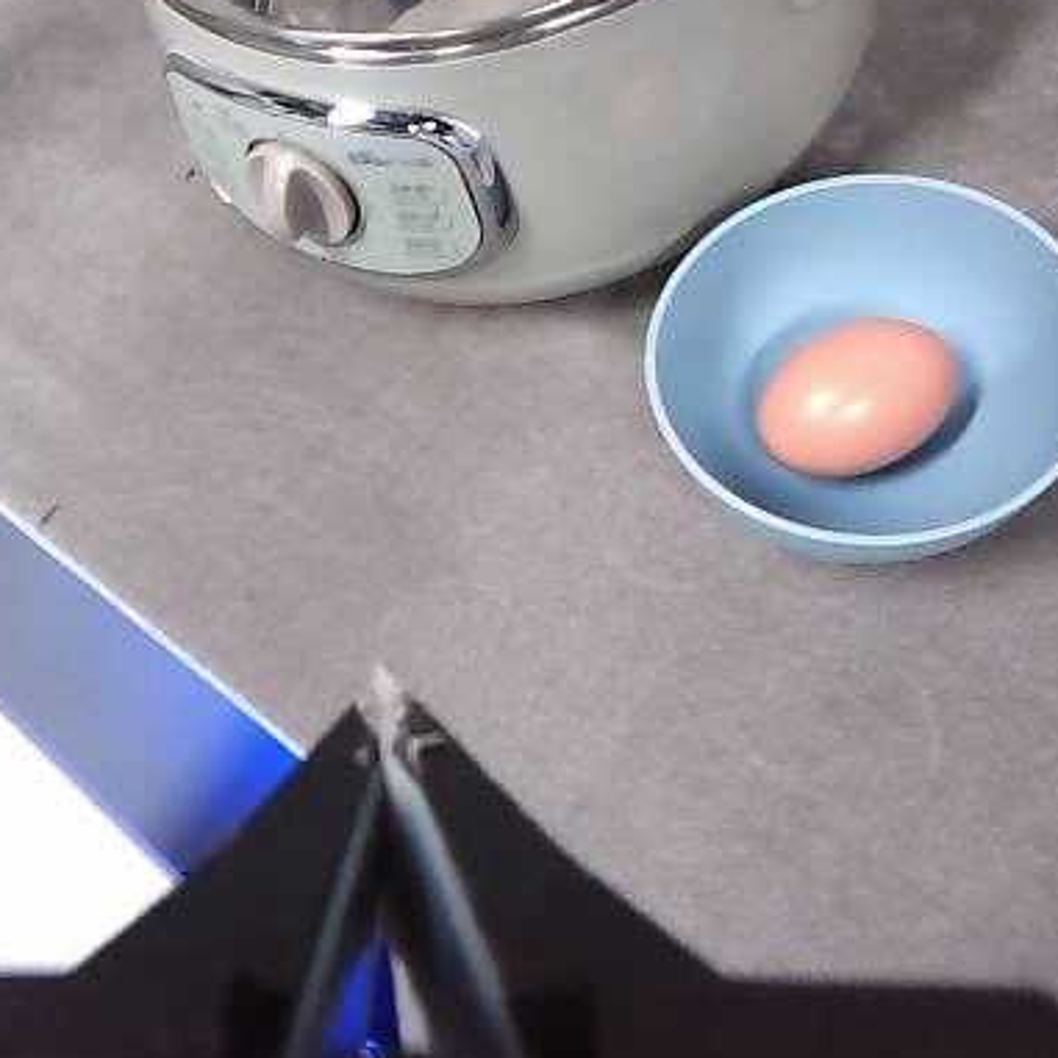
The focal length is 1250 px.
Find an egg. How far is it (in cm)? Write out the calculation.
Location: (859, 395)
Edges: (825, 331), (890, 462)
Apparent span = √((890 − 825)² + (462 − 331)²) = 146 px
True span ≈ 4.4 cm
Distance = focal length × true span / apparent span = 1250 × 4.4 / 146 = 37.7 cm
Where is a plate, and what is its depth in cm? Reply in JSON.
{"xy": [717, 448], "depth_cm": 38.5}
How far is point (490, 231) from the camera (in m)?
0.376
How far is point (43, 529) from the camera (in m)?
0.456
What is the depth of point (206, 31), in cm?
35.8
